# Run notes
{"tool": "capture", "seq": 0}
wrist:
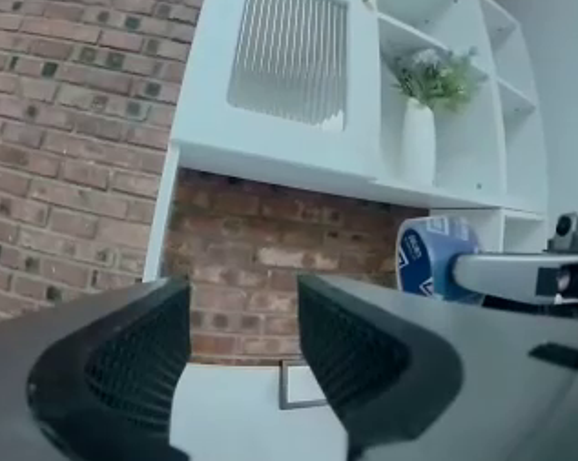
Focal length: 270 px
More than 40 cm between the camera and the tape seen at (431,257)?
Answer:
no
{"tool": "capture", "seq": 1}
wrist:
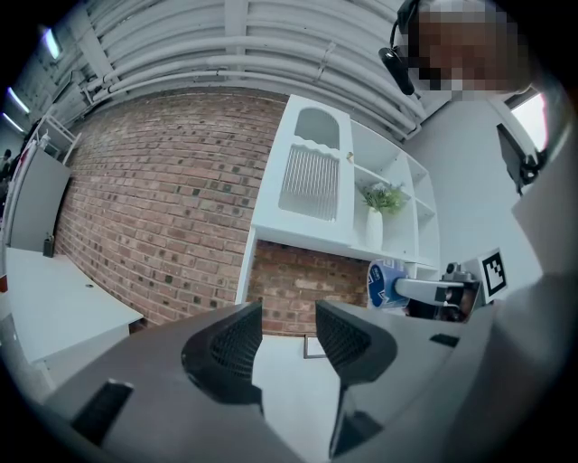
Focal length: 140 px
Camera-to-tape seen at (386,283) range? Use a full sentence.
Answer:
The z-distance from the camera to the tape seen at (386,283) is 17.9 cm.
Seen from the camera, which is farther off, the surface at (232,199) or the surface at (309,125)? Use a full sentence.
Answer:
Of the surface at (232,199) and the surface at (309,125), the one farther from the camera is the surface at (232,199).
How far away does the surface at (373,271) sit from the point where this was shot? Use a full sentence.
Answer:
The surface at (373,271) sits 24.3 cm from the camera.
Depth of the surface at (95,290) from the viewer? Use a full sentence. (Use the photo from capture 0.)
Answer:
The picture puts the surface at (95,290) at a depth of 57.1 cm.
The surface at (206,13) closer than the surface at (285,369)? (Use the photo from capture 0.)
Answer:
yes
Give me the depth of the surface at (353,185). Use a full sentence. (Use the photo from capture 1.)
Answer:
The range from the camera to the surface at (353,185) is 43.7 cm.
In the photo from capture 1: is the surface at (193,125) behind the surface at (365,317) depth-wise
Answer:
yes
